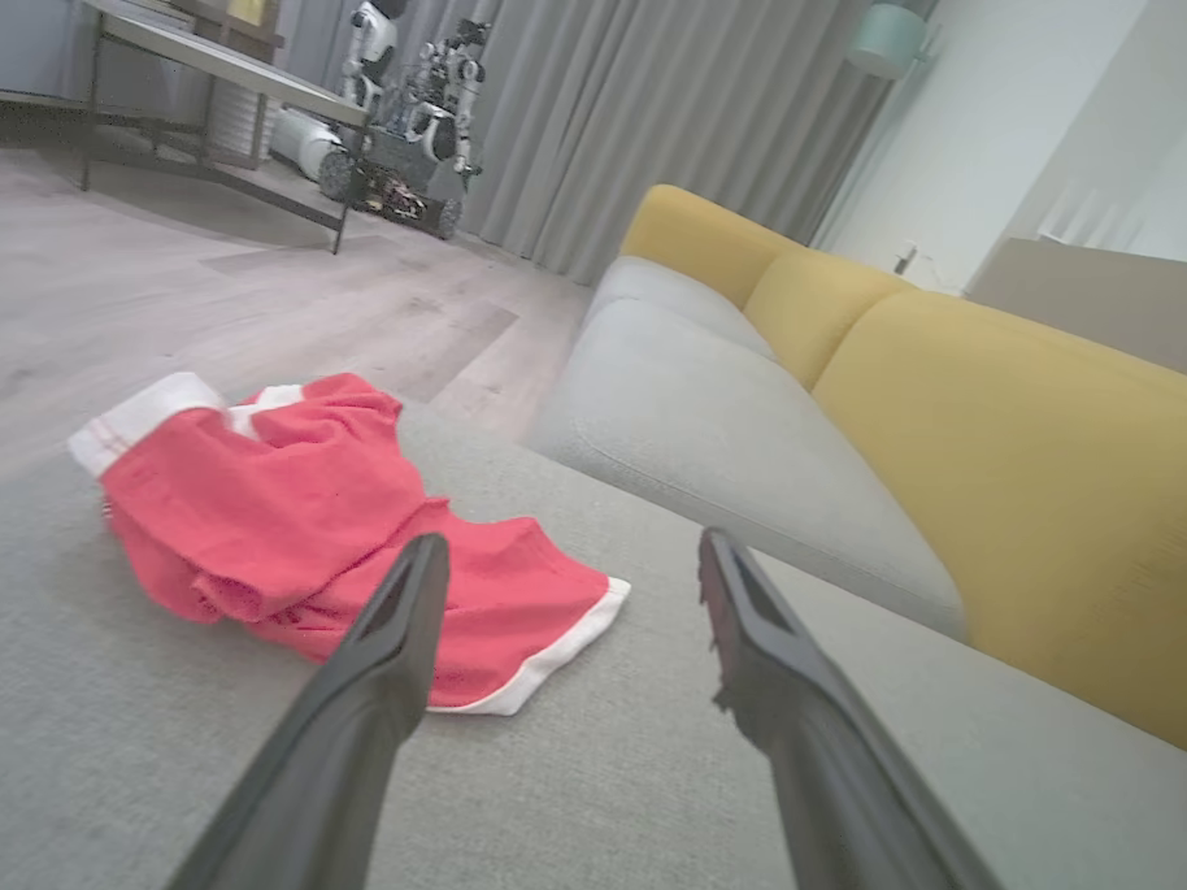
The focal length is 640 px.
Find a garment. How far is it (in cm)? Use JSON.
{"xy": [308, 546], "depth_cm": 25.7}
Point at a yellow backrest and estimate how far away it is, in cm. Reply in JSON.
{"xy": [1064, 481], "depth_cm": 76.3}
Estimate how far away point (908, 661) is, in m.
0.455
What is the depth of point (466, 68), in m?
3.005
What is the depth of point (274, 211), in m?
2.344
